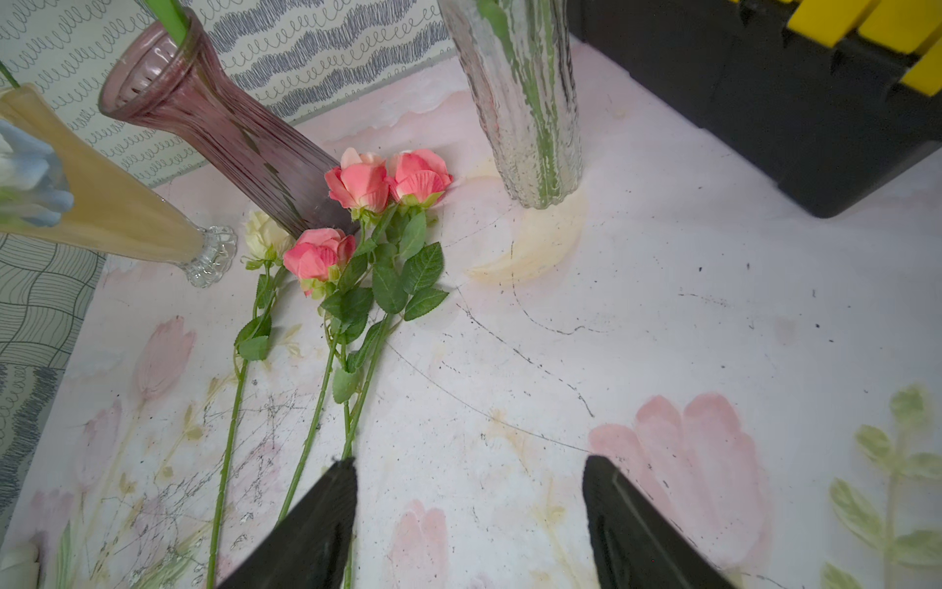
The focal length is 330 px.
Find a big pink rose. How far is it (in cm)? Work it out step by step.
Location: (420, 178)
Endpoints: (389, 183), (447, 173)
Span in pixels = √((447 − 389)² + (183 − 173)²) = 59 px
Physical span ≈ 6.5 cm
Distance from the camera = focal length × physical span ÷ span in pixels = 330 × 6.5 ÷ 59 = 36.4 cm
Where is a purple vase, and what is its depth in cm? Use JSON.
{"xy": [168, 89], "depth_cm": 23.0}
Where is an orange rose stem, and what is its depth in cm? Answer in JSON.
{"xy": [331, 344], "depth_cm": 34.4}
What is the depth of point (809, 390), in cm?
21.9
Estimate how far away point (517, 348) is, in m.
0.30
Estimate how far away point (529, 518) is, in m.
0.25
